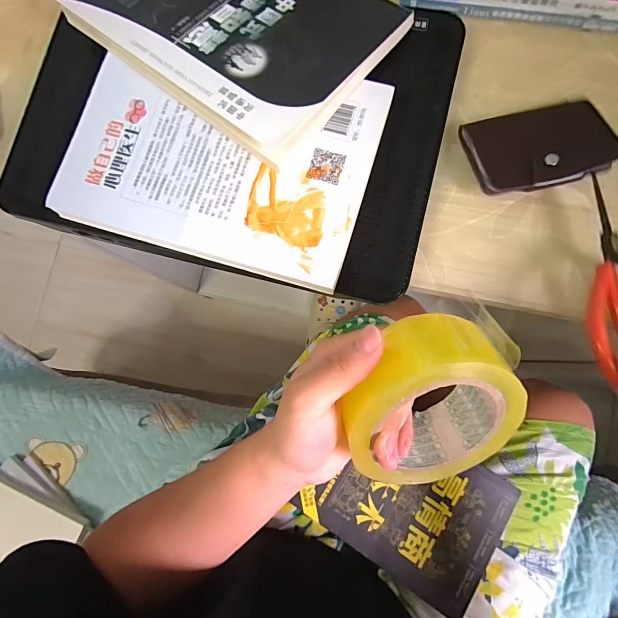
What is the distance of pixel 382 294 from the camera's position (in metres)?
0.29

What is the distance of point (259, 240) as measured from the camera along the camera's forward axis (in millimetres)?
275

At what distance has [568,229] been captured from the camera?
0.31m

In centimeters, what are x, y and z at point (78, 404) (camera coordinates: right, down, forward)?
(-35.7, 14.8, 57.2)

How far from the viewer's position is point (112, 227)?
11.71 inches

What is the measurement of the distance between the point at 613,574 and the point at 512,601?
0.625 feet

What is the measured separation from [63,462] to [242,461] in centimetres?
45.8

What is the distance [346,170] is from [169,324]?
1.09 m

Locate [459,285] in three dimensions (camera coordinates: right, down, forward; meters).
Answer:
(0.126, -0.019, 0.309)

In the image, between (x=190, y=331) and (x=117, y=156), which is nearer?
(x=117, y=156)

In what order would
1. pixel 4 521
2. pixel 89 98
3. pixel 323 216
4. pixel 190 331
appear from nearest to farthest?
pixel 323 216
pixel 89 98
pixel 4 521
pixel 190 331

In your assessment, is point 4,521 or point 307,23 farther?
point 4,521

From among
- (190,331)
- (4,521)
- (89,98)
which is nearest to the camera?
(89,98)

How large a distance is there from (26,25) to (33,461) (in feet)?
1.85

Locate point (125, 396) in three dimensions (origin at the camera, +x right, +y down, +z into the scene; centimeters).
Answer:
(-29.7, 14.1, 59.8)

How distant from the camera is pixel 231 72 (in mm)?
279

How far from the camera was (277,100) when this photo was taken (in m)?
0.27

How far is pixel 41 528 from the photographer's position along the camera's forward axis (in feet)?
1.75

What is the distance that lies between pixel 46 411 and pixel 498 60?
0.73 m

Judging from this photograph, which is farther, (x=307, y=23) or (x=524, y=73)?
(x=524, y=73)

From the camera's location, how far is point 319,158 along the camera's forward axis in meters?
0.28

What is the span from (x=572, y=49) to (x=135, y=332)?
120.9cm

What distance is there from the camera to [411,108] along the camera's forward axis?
307 millimetres
